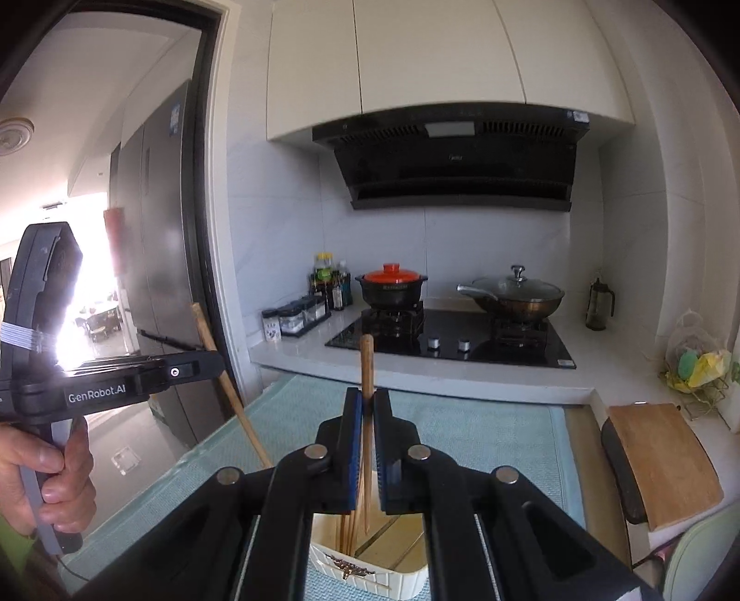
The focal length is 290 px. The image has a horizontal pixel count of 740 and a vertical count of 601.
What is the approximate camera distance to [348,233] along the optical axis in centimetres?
125.4

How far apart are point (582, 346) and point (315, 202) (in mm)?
1218

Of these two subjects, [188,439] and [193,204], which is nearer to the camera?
[193,204]

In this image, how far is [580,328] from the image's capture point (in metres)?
0.85

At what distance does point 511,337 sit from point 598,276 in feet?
1.84

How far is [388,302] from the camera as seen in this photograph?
0.93 meters

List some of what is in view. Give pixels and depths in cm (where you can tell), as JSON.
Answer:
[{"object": "refrigerator", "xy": [157, 258], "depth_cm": 92.4}, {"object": "wooden cutting board", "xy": [661, 457]}]

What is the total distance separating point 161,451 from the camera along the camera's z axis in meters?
1.38

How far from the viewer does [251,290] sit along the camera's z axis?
89.6cm

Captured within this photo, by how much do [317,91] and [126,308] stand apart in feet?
7.92

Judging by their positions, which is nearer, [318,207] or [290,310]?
[290,310]

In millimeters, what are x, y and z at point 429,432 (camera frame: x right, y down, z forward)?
(136, 239, 561)

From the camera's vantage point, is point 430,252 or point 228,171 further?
point 430,252

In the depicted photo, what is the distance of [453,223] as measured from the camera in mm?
1078

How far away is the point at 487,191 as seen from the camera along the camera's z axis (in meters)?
0.91

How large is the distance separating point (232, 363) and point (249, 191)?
0.58 m

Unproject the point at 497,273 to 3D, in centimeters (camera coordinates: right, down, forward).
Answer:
(54.0, -19.2, 106.8)
